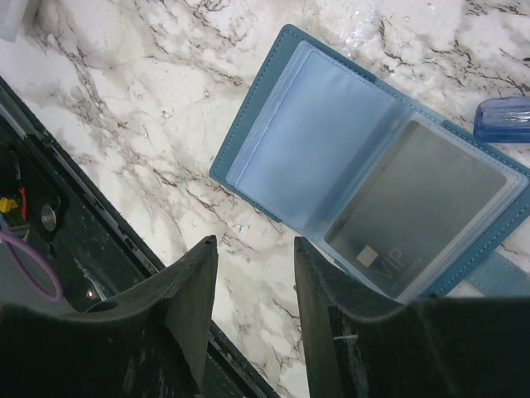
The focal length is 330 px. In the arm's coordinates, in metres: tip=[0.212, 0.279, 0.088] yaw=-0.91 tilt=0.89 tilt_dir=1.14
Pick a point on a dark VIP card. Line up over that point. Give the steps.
Dark VIP card: pixel (427, 188)
Spot straight below the gripper: (307, 222)
Error right in the picture ~ 0.066 m
Error up in the picture ~ 0.022 m
Picture right, in the arm's axes = (cos(yaw), sin(yaw)) = (cos(-0.91), sin(-0.91)) = (0.614, -0.790)
Picture up, in the arm's axes = (-sin(yaw), cos(yaw)) = (0.790, 0.614)
Move = error right * picture right + error up * picture up = 0.066 * (0.614, -0.790) + 0.022 * (0.790, 0.614) = (0.058, -0.039) m
New position = tip + move = (0.212, 0.279) + (0.058, -0.039) = (0.270, 0.240) m
Distance to move = sqrt(0.058**2 + (-0.039)**2) = 0.070 m
Already lined up (within 0.02 m)? 0.070 >= 0.02, so no
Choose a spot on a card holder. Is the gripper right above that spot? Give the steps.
Card holder: pixel (328, 149)
Spot straight below the gripper: (307, 222)
Error right in the picture ~ 0.014 m
Error up in the picture ~ 0.045 m
Picture right, in the arm's axes = (cos(yaw), sin(yaw)) = (cos(-0.91), sin(-0.91)) = (0.614, -0.790)
Picture up, in the arm's axes = (-sin(yaw), cos(yaw)) = (0.790, 0.614)
Move = error right * picture right + error up * picture up = 0.014 * (0.614, -0.790) + 0.045 * (0.790, 0.614) = (0.044, 0.017) m
New position = tip + move = (0.212, 0.279) + (0.044, 0.017) = (0.256, 0.296) m
Distance to move = sqrt(0.044**2 + 0.017**2) = 0.047 m
Lined up (within 0.02 m)? 0.047 >= 0.02, so no
